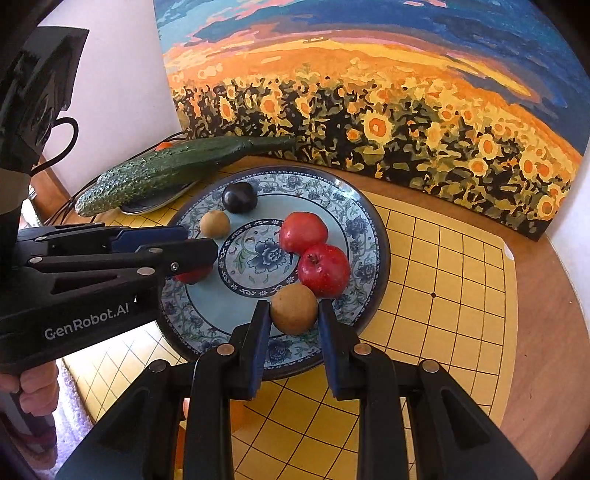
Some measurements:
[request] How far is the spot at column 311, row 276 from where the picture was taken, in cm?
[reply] 12.1 cm
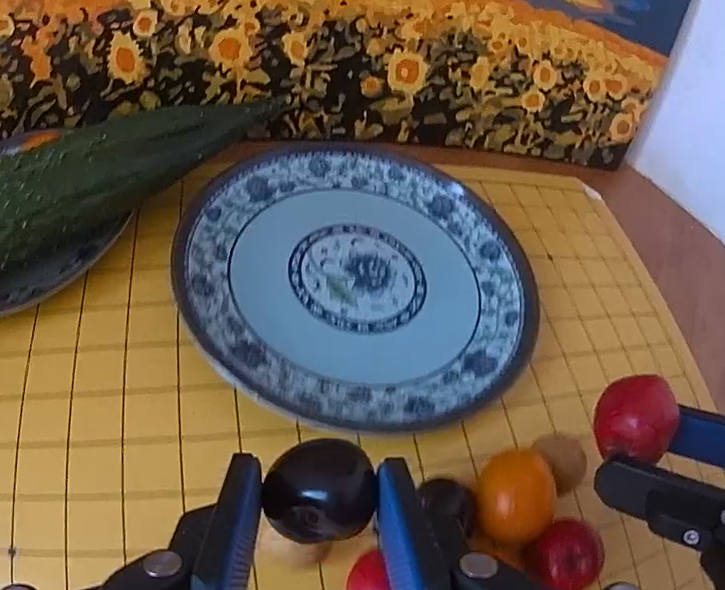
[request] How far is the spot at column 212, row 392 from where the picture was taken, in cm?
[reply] 19.2 cm
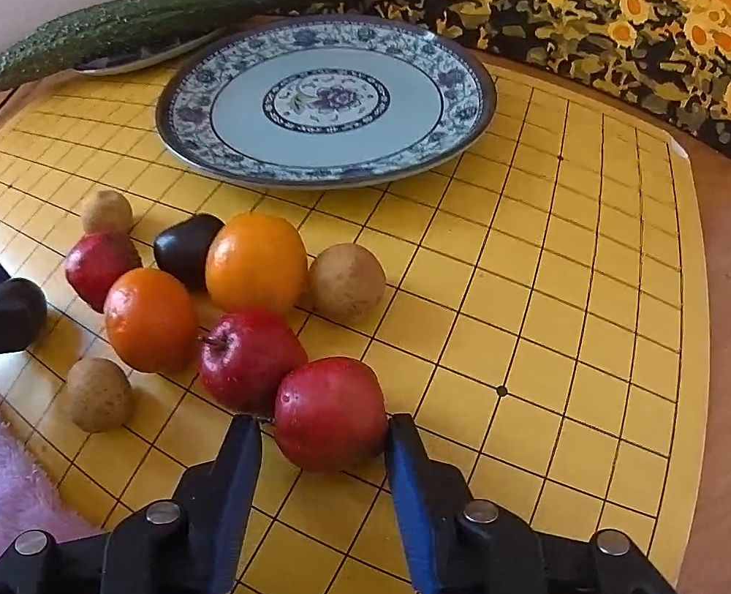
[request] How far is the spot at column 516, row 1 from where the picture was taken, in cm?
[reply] 24.1 cm
